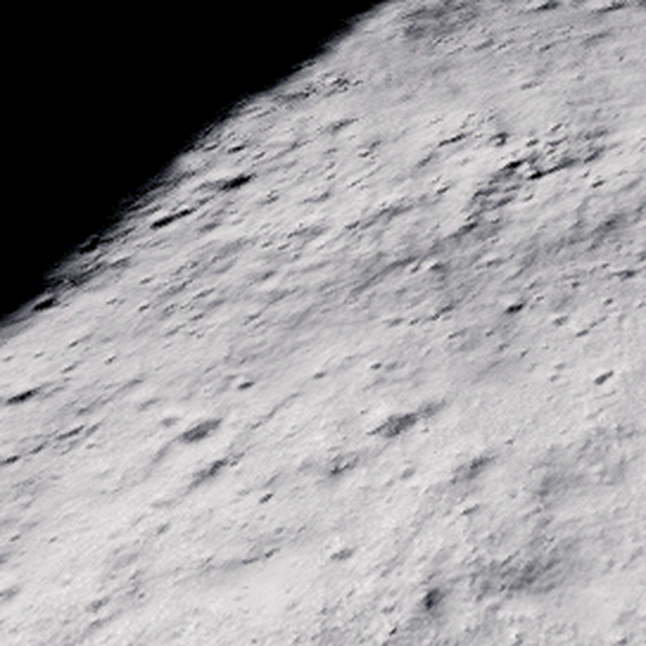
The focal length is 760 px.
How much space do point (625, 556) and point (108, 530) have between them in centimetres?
745

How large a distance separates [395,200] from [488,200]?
6.91 ft

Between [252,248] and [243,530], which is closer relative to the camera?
[243,530]

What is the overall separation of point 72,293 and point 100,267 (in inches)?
41.4

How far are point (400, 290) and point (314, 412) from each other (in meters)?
3.67

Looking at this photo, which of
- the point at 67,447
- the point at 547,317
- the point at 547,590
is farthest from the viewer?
the point at 547,317

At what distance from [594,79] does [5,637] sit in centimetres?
2043

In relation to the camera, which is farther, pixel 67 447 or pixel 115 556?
pixel 67 447

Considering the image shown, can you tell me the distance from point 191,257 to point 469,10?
1621cm

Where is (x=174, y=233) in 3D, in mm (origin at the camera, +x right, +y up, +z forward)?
(-3774, 2230, 18603)

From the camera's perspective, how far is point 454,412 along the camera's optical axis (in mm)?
13062

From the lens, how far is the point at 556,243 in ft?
53.7

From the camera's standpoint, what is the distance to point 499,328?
47.7 feet

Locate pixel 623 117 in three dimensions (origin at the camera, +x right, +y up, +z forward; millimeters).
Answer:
(7495, 5259, 20435)

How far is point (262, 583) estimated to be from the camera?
10840mm

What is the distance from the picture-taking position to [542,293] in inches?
597

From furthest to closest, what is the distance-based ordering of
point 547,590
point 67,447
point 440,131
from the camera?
1. point 440,131
2. point 67,447
3. point 547,590

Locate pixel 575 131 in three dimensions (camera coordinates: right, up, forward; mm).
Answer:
(6213, 4831, 20021)

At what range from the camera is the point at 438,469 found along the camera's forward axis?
12143 millimetres

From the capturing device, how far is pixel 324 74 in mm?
24548

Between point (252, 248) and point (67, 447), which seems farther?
point (252, 248)

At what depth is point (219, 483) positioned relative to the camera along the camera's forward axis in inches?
489

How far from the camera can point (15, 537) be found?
1195cm
